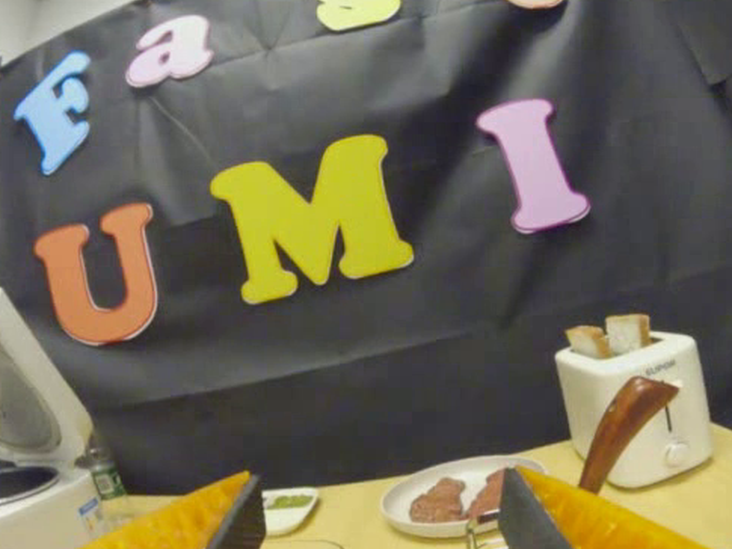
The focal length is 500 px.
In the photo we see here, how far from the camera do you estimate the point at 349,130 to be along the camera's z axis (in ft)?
3.10

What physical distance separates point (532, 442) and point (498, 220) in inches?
19.53

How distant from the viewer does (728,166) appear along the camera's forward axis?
2.510 ft

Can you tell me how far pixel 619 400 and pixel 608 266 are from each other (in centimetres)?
71.2

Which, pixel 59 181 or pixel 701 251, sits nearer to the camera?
pixel 701 251

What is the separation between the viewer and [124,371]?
92.5 centimetres

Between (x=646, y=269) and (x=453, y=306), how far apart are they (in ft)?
1.30

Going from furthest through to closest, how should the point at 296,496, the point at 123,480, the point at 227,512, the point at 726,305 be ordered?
the point at 123,480
the point at 726,305
the point at 296,496
the point at 227,512

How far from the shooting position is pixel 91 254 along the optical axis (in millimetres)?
951

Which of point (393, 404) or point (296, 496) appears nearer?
point (296, 496)

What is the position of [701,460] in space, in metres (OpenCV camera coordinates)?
(0.355, 0.220, 0.385)

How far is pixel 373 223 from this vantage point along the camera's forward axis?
938mm

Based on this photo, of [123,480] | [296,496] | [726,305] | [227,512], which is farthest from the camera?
[123,480]

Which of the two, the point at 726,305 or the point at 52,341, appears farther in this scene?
the point at 52,341

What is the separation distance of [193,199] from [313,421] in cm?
57.1

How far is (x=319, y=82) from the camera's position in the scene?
950 mm

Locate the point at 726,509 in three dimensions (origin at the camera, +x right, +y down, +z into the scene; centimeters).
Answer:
(32.1, 23.3, 28.9)

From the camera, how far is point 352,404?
91.1 cm

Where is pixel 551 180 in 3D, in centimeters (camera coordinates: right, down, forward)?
(36.4, -21.3, 88.6)

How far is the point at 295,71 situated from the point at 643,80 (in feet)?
2.48

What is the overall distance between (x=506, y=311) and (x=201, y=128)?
30.38 inches

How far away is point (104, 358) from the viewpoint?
926 millimetres

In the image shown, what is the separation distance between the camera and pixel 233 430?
92.5cm
